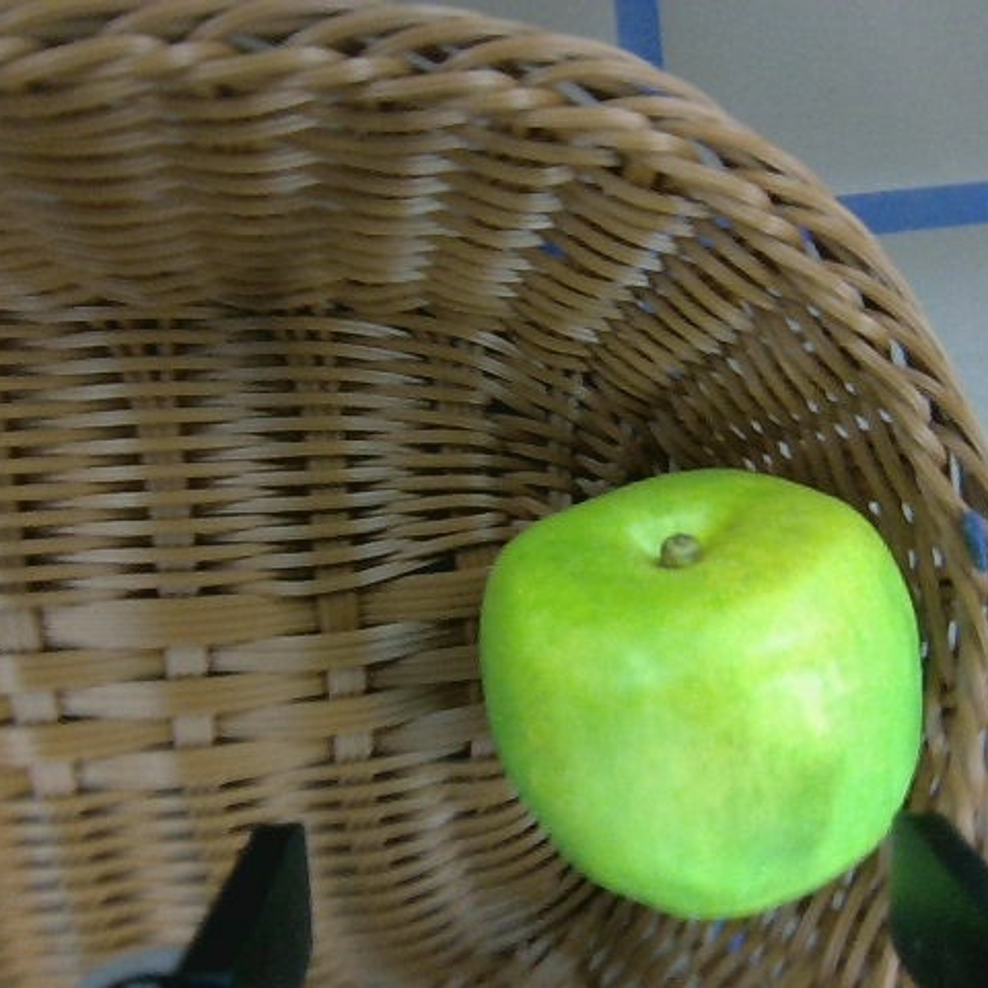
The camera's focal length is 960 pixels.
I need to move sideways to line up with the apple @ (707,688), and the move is 1.7cm right.
